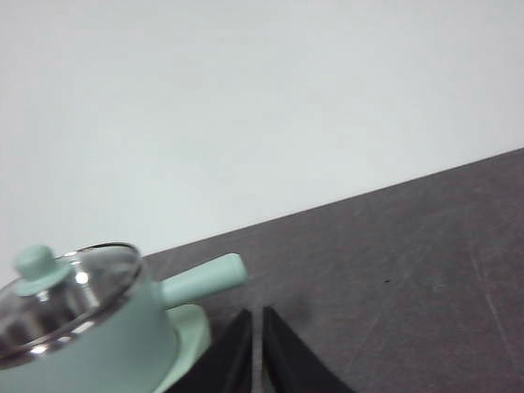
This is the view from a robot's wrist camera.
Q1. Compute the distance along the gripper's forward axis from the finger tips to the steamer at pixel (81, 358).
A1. 5.8 inches in the pointing direction.

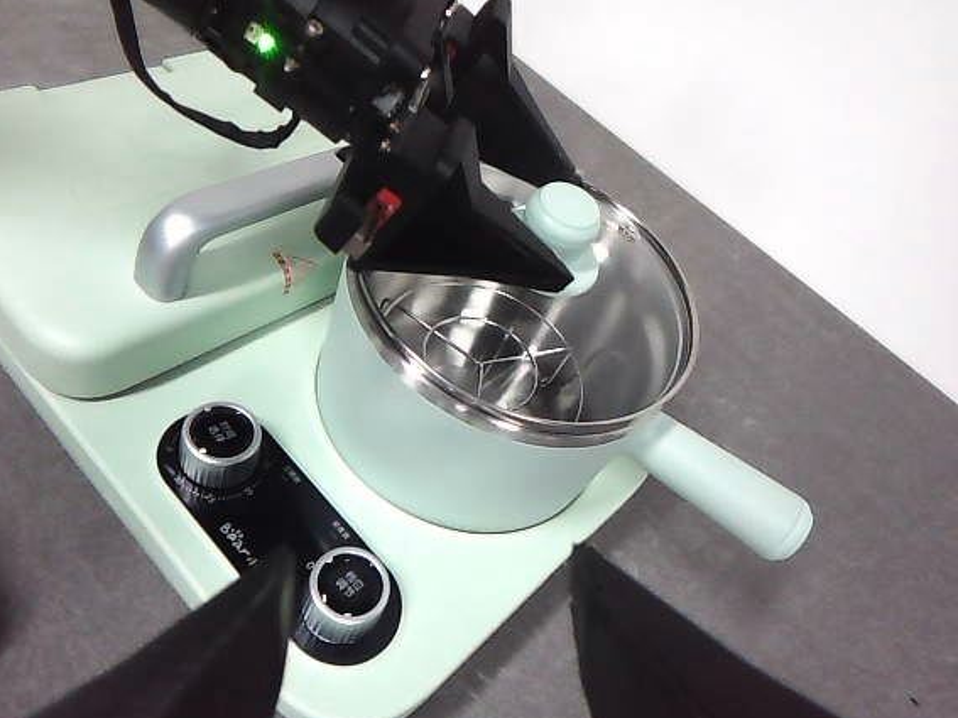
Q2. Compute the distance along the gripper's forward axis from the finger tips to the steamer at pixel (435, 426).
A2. 6.7 inches in the pointing direction.

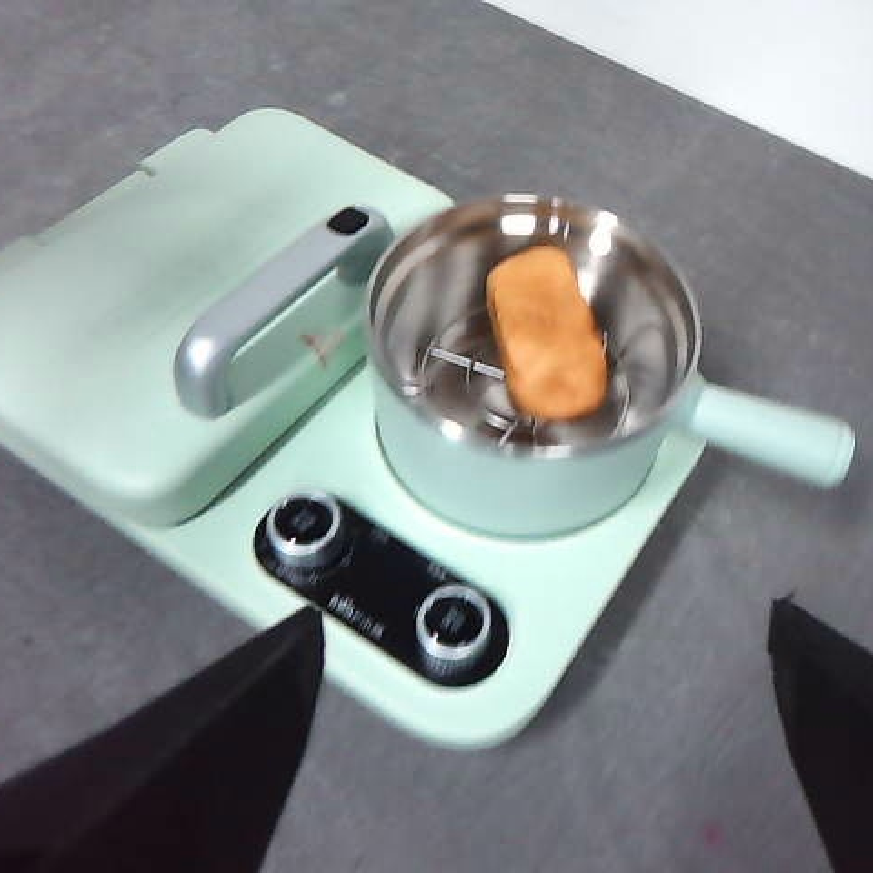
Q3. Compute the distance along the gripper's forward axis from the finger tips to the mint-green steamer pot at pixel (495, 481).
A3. 8.8 inches in the pointing direction.

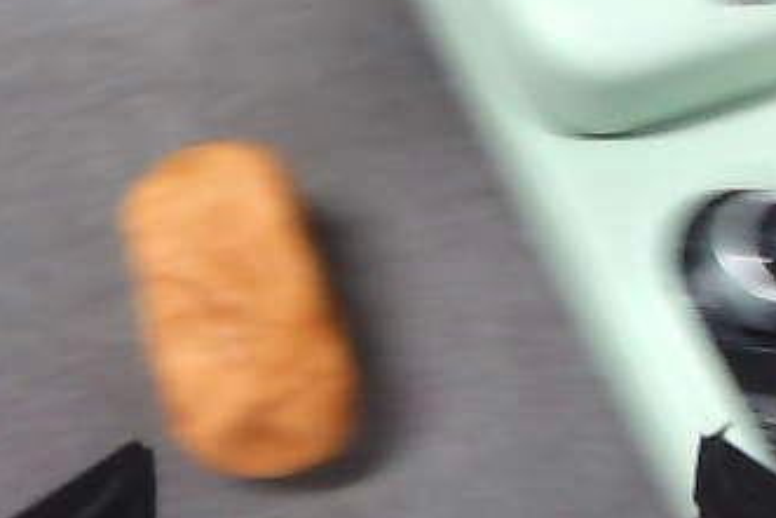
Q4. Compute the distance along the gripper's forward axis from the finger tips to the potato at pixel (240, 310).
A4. 5.5 inches in the pointing direction.

